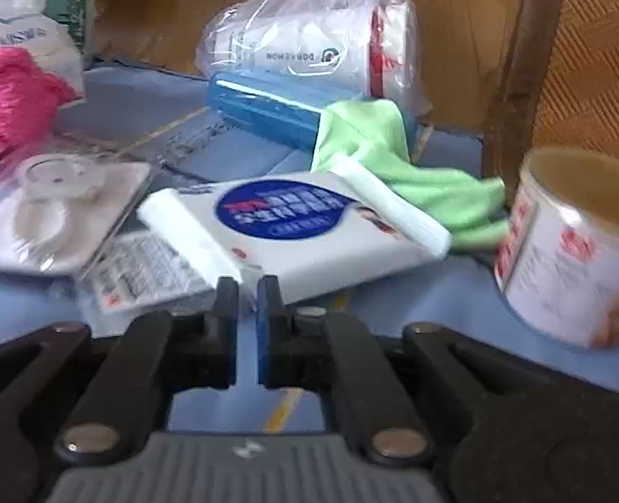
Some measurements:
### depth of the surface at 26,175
21.1 cm, roughly.

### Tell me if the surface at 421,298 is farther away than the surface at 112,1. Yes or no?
no

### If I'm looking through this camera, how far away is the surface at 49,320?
It's roughly 17.3 cm from the lens.

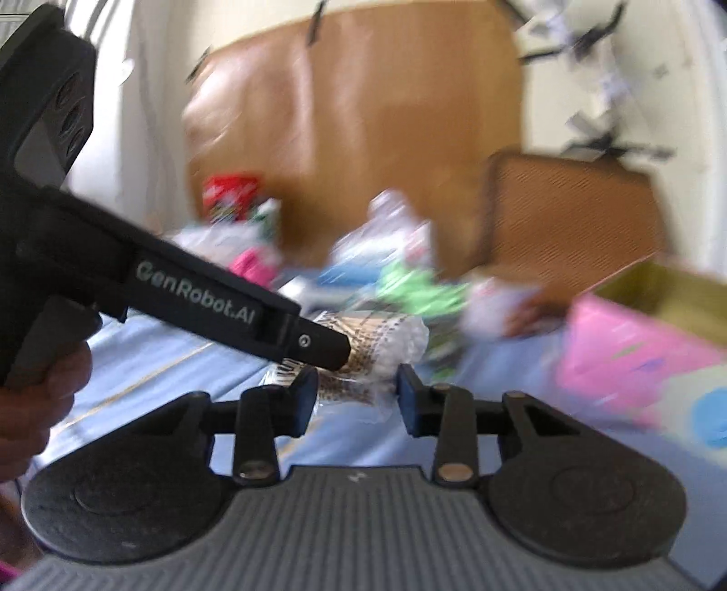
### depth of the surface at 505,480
5.0 cm, roughly.

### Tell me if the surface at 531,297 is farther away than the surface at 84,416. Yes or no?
yes

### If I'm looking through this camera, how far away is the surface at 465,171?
It's roughly 54.0 cm from the lens.

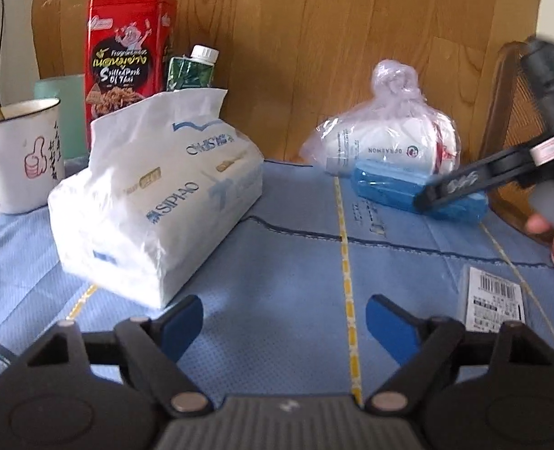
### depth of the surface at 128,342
7.9 cm, roughly.

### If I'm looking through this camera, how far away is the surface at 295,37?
It's roughly 38.0 cm from the lens.

